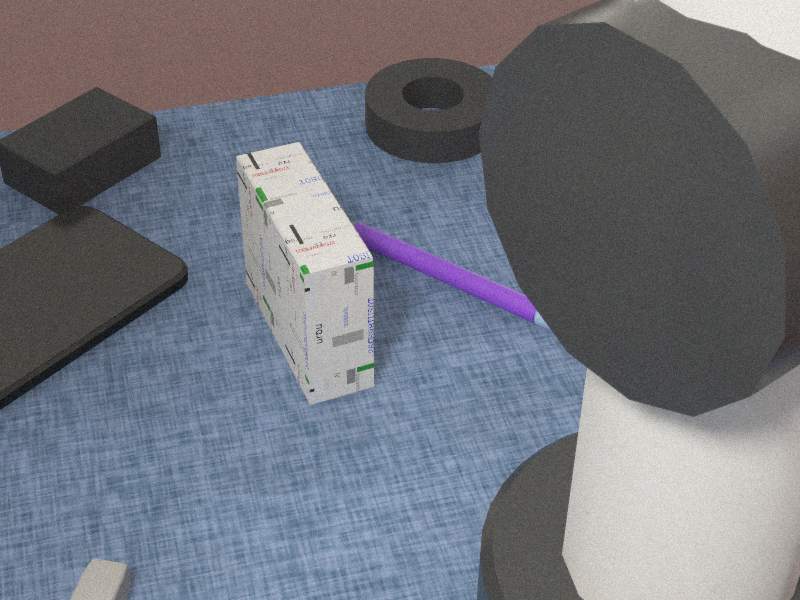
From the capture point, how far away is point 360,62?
6.618 feet

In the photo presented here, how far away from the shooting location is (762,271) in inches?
11.52

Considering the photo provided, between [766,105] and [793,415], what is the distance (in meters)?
0.106

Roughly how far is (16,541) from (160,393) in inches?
3.48

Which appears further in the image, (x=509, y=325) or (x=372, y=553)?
(x=509, y=325)

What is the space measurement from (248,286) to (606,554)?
247mm

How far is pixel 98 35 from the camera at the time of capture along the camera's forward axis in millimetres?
2070

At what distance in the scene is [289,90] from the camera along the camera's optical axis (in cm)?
195.8

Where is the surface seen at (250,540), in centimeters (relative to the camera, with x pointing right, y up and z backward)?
(-5.5, -8.8, -50.5)

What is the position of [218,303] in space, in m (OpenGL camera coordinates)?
(-0.080, -0.002, -0.606)

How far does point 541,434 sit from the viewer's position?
547mm

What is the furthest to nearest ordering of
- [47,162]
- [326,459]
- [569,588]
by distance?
[47,162]
[326,459]
[569,588]

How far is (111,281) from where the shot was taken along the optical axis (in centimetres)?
60.3

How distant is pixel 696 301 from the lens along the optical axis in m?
0.314

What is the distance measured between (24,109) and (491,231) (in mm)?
1408

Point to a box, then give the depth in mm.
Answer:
(79, 150), 649 mm

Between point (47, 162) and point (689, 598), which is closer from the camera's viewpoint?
point (689, 598)

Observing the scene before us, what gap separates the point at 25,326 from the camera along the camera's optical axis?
22.86 inches
